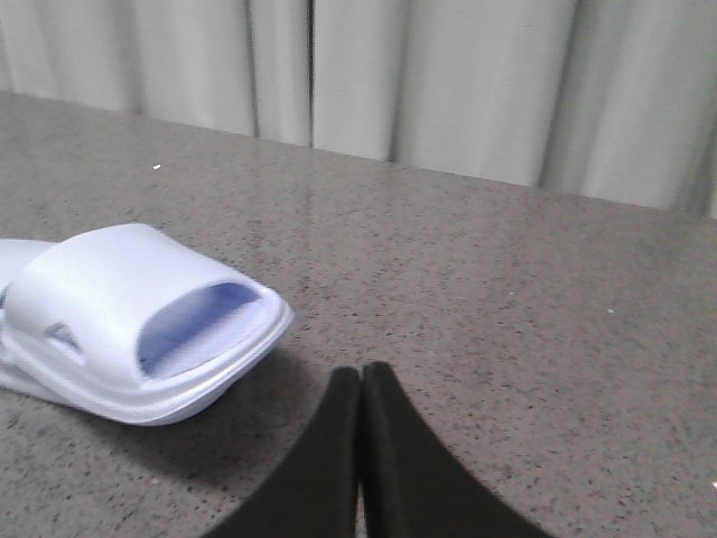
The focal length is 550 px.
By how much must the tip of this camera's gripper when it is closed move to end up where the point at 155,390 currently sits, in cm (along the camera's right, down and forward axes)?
(-8.6, 2.3, 11.0)

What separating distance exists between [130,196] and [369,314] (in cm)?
27.9

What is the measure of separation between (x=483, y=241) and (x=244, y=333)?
0.953ft

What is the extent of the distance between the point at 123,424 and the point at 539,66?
467mm

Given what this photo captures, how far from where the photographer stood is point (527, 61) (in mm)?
532

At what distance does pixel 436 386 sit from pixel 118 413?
0.606ft

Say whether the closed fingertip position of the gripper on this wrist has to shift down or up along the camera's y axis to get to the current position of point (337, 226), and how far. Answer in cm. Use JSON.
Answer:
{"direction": "up", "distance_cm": 6.0}

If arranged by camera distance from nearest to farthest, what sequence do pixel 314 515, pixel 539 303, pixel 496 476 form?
pixel 314 515 → pixel 496 476 → pixel 539 303

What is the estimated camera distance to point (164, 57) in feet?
2.214

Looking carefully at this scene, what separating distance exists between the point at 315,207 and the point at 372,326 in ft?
0.590

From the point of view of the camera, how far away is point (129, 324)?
0.795ft

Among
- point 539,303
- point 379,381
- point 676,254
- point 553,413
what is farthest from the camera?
point 676,254

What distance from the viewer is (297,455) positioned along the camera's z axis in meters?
0.080

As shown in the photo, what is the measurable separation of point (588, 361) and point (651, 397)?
4.2cm

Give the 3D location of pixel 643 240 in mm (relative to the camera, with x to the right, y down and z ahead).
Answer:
(260, -16, 511)

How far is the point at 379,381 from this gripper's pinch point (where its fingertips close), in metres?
0.016

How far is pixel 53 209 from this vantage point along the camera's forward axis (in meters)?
0.502

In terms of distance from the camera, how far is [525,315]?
1.337ft

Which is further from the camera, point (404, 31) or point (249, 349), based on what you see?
point (404, 31)

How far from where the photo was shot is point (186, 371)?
0.227m

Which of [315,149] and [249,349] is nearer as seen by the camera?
[249,349]

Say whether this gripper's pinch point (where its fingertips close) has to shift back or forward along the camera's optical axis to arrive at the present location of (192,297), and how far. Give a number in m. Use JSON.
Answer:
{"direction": "forward", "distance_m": 0.153}

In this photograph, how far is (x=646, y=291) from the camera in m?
0.441

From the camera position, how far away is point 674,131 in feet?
1.734

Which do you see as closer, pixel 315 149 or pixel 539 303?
pixel 539 303

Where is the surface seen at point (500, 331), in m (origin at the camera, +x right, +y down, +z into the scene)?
(0.098, 0.053, 0.391)

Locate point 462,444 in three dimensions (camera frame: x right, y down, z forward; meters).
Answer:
(0.056, 0.105, 0.308)
